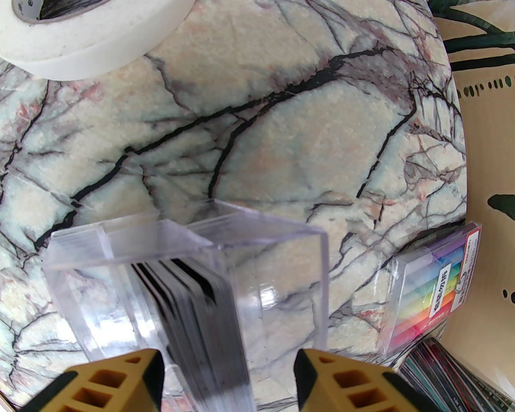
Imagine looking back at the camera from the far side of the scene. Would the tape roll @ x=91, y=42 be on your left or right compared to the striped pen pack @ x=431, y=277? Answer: right
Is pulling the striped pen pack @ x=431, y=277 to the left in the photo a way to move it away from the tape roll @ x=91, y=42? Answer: no
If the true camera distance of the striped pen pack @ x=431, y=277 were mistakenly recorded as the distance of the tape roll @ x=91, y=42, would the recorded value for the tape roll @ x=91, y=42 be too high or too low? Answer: too high
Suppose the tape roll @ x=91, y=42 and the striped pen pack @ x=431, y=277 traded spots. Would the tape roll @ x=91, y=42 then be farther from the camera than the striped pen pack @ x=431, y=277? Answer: yes
